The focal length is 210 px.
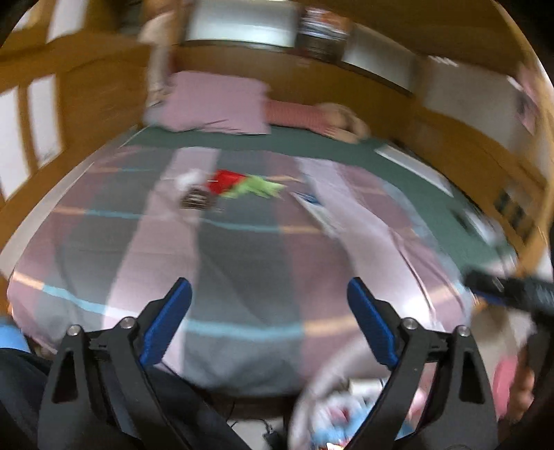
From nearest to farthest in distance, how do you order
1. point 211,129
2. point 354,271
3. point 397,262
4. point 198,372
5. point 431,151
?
point 198,372 → point 354,271 → point 397,262 → point 211,129 → point 431,151

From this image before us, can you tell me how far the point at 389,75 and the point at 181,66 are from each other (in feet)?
5.24

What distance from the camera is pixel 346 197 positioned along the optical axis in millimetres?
545

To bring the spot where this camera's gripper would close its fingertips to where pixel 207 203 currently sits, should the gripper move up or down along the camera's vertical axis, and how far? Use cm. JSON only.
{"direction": "up", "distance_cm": 7.4}

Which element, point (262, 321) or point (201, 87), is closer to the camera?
point (262, 321)

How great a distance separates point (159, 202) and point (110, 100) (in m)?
0.56

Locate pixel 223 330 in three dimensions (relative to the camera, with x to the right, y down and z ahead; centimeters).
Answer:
(-5.6, 13.4, 23.7)

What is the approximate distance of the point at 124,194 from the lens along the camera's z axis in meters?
0.41

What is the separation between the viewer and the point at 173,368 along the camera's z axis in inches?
7.39

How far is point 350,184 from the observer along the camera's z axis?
629mm

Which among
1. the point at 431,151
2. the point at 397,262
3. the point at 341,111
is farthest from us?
the point at 431,151

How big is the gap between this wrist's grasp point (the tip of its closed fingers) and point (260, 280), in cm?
18.3

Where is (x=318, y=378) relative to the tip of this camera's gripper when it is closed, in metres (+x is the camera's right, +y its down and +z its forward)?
(0.052, 0.130, 0.045)

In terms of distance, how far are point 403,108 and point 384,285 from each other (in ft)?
5.87

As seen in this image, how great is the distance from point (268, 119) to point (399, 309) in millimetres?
1046

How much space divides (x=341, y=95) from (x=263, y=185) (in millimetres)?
1318

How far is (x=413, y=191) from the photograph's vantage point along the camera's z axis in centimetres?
72.9

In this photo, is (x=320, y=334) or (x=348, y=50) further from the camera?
(x=348, y=50)

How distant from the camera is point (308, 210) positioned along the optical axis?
445mm

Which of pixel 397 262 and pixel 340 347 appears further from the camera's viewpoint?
pixel 397 262

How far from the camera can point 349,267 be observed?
355 millimetres

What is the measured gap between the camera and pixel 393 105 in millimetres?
1353

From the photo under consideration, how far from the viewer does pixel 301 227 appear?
16.55 inches

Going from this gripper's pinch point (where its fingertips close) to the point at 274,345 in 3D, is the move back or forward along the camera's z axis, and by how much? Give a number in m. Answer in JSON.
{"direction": "forward", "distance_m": 0.101}

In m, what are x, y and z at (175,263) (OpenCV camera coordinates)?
(-0.143, 0.064, 0.301)

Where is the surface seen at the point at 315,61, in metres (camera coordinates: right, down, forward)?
(0.325, -1.121, 1.145)

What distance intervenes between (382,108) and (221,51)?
129.6 centimetres
